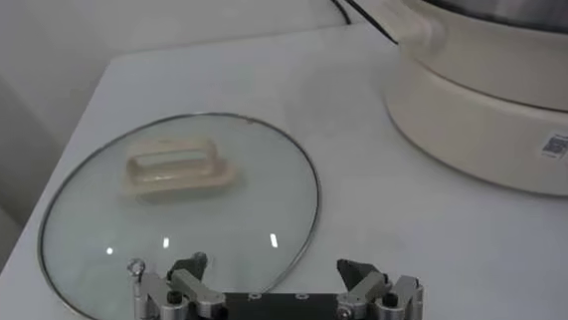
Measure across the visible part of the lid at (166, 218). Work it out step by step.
True size ≈ 28.3 cm
Endpoints: (39, 256), (317, 174)
Apparent size = sqrt((317 - 39)^2 + (256 - 174)^2) = 290 px
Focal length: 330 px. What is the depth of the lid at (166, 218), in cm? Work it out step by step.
Depth = focal length * true size / apparent size = 330 * 28.3 / 290 = 32.2 cm
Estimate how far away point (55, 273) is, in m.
0.290
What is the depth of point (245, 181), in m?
0.347
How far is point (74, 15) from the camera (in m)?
0.561
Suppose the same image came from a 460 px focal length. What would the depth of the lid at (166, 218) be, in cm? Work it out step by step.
Depth = focal length * true size / apparent size = 460 * 28.3 / 290 = 44.9 cm
